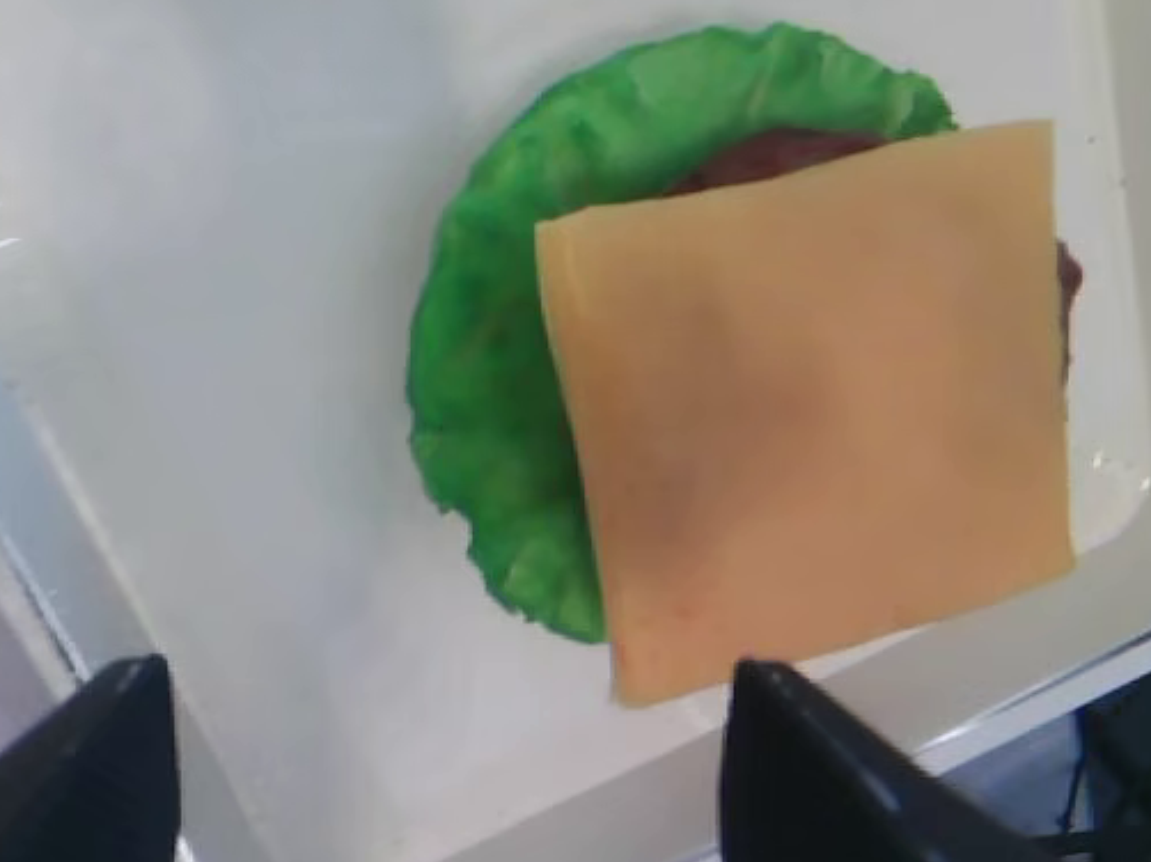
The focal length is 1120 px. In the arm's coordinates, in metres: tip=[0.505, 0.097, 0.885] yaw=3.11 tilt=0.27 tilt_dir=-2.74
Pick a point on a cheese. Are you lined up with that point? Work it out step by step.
Cheese: at (810, 402)
Where the gripper would land: (314, 455)
Offset right in the image ≈ 0.078 m
Offset up in the image ≈ 0.015 m
Image right, in the arm's axes = (cos(yaw), sin(yaw)) = (cos(3.11), sin(3.11)) = (-1.000, 0.032)
Image up, in the arm's axes = (-sin(yaw), cos(yaw)) = (-0.032, -1.000)
Move = offset right * image right + offset up * image up = 0.078 * (-1.000, 0.032) + 0.015 * (-0.032, -1.000) = (-0.078, -0.013) m
Goal = tip + move = (0.505, 0.097) + (-0.078, -0.013) = (0.427, 0.084) m
Length of the move = sqrt((-0.078)^2 + (-0.013)^2) = 0.079 m
Lined up (within 0.02 m)? 0.079 >= 0.02, so no
